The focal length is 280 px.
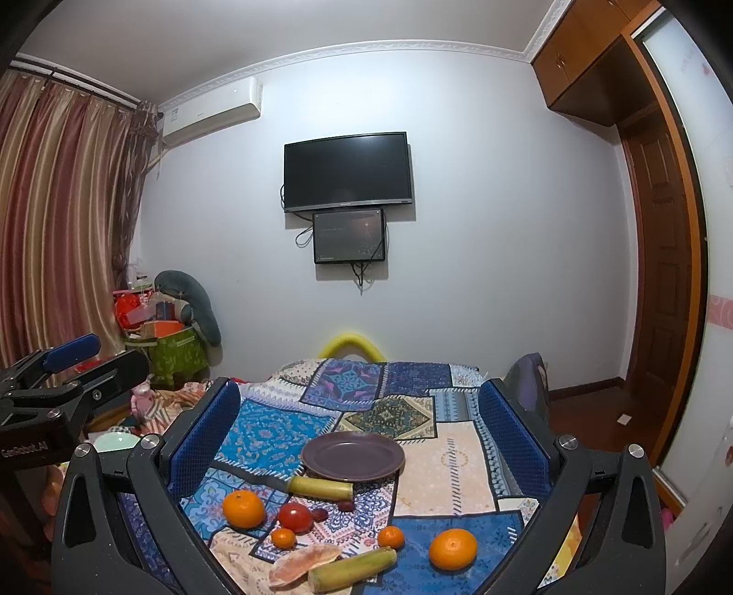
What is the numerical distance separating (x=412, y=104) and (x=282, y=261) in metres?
1.28

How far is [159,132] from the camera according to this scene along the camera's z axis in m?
1.64

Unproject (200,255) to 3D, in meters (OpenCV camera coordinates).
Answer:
(-1.085, -0.331, 1.712)

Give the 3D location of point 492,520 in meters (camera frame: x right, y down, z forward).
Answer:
(0.202, 0.326, 0.295)

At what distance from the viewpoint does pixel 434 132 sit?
143.1cm

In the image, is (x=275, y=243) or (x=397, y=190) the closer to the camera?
(x=397, y=190)

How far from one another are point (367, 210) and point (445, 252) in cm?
49.0

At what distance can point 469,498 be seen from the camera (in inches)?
13.91

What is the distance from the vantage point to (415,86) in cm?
139.3

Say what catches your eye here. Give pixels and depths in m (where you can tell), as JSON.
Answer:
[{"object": "red tomato", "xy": [296, 517], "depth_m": 0.305}, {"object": "empty dark purple plate", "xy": [354, 456], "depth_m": 0.504}, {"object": "pink pomelo segment", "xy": [303, 559]}]

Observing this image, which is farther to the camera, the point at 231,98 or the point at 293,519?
the point at 231,98

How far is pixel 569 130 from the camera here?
1283mm

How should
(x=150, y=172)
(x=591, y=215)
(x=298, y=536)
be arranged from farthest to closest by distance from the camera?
(x=150, y=172), (x=591, y=215), (x=298, y=536)

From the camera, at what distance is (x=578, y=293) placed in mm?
1440

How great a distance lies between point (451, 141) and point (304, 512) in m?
1.79

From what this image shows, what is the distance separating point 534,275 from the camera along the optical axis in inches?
57.87

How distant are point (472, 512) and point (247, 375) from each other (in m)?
1.74

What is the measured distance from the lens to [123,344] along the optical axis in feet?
4.41
